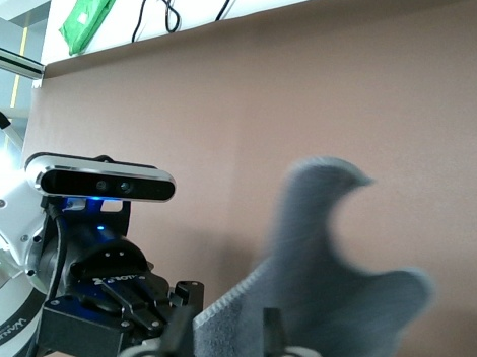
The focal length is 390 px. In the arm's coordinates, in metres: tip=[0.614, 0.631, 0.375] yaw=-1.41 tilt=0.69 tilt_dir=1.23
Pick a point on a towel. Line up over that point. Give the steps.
Towel: at (333, 279)
Where the gripper would land: (295, 316)
Error right in the picture ≈ 0.019 m
Error up in the picture ≈ 0.020 m
Picture right, in the arm's axes = (cos(yaw), sin(yaw)) = (cos(-1.41), sin(-1.41)) = (0.160, -0.987)
Picture up, in the arm's axes = (-sin(yaw), cos(yaw)) = (0.987, 0.160)
Move = error right × picture right + error up × picture up = 0.019 × (0.160, -0.987) + 0.020 × (0.987, 0.160) = (0.023, -0.016) m
Target = tip + move = (0.614, 0.631) + (0.023, -0.016) = (0.637, 0.615) m
Distance to move = √(0.023² + (-0.016)²) = 0.028 m
Lined up already (within 0.02 m)? 0.028 ≥ 0.02, so no
